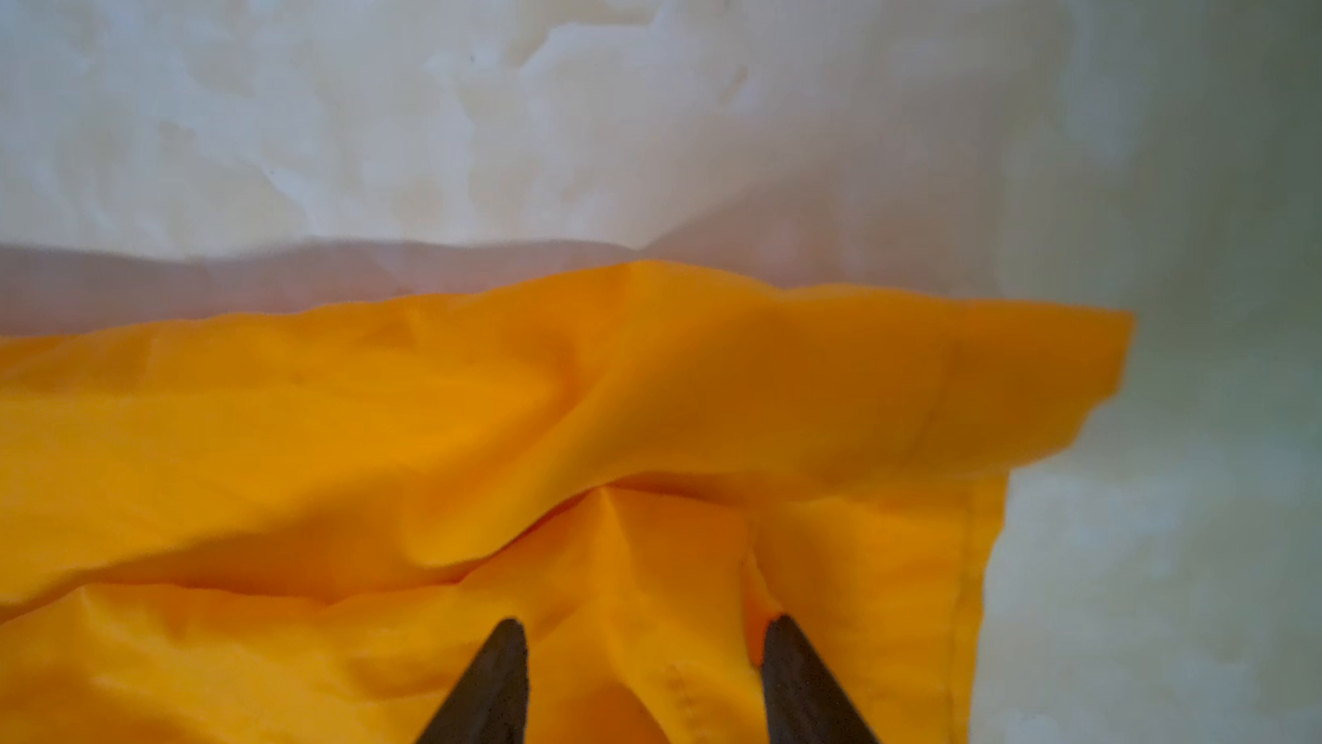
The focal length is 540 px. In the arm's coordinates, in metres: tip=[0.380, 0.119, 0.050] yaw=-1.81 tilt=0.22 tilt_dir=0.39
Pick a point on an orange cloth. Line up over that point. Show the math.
Orange cloth: pixel (215, 532)
Where the gripper would land: (654, 518)
Gap right in the image ≈ -0.108 m
Gap up in the image ≈ -0.006 m
Image right, in the arm's axes = (cos(yaw), sin(yaw)) = (cos(-1.81), sin(-1.81)) = (-0.237, -0.972)
Image up, in the arm's axes = (-sin(yaw), cos(yaw)) = (0.972, -0.237)
Move = gap right * image right + gap up * image up = -0.108 * (-0.237, -0.972) + (-0.006) * (0.972, -0.237) = (0.020, 0.106) m
New position = tip + move = (0.380, 0.119) + (0.020, 0.106) = (0.400, 0.225) m
Distance to move = sqrt(0.020^2 + 0.106^2) = 0.108 m
Lined up before the move (within 0.02 m)? 0.108 >= 0.02, so no
